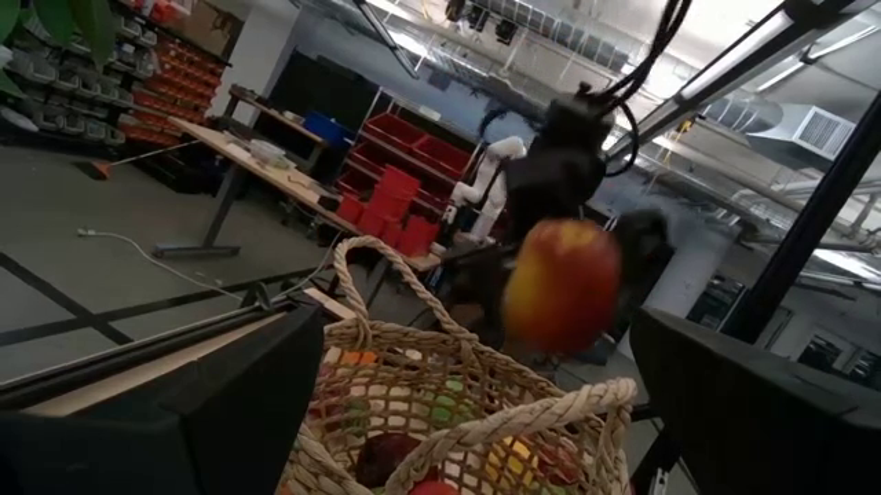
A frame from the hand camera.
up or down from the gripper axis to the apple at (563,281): down
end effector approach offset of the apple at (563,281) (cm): 16.0
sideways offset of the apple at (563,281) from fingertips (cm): 6.4 right
